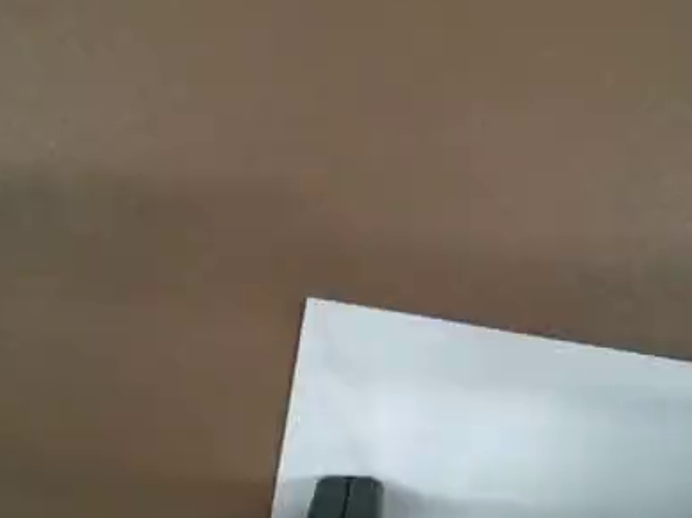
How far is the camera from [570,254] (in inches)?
6.05

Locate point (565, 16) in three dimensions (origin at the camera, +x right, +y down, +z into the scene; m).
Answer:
(0.048, -0.053, 0.152)

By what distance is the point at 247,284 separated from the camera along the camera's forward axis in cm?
15.4

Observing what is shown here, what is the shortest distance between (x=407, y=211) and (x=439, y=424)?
4.9 cm

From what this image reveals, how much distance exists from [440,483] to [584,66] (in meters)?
0.100

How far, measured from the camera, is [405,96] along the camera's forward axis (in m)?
0.152

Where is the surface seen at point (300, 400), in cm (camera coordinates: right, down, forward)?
(-1.0, 3.2, 15.4)

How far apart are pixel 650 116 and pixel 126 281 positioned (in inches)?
4.82

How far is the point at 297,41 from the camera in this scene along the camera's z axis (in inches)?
5.99

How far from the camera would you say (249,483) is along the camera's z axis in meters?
0.156

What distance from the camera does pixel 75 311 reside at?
15.4cm

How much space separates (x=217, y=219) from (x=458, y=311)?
0.188 ft

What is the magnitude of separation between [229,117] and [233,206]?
0.75 inches

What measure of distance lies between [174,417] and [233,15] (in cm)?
8.9

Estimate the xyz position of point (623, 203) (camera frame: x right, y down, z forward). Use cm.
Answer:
(6.3, -1.3, 15.3)

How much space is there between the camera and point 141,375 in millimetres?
155

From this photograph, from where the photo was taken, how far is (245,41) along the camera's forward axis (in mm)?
152

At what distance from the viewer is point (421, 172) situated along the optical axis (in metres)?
0.153
